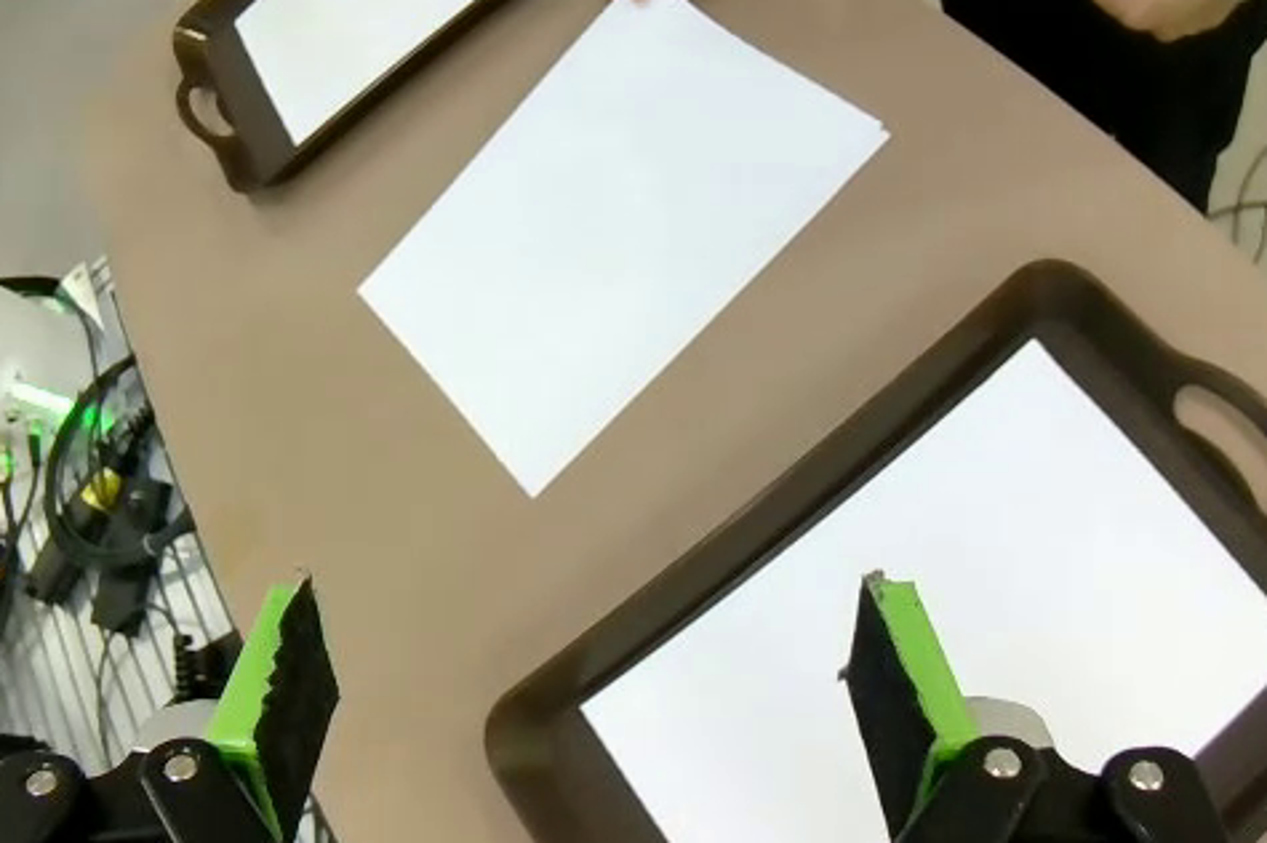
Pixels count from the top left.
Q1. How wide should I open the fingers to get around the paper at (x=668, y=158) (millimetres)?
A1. 294 millimetres

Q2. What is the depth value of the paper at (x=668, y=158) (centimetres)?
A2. 59.2 centimetres

